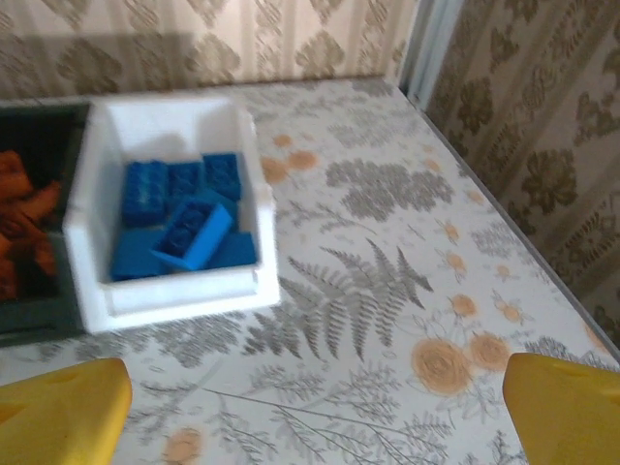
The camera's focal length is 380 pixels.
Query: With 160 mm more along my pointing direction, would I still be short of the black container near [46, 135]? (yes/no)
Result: yes
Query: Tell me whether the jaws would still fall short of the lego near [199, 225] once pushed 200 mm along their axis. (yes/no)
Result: no
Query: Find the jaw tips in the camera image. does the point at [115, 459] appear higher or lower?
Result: lower
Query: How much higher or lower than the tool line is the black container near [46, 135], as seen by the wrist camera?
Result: up by 15 mm
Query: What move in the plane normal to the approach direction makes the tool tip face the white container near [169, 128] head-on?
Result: left by 124 mm, then up by 15 mm
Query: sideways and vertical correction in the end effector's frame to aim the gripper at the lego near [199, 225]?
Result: left by 77 mm, then down by 32 mm
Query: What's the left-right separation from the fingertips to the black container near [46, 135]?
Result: left by 215 mm
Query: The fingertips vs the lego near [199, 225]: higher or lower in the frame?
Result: lower
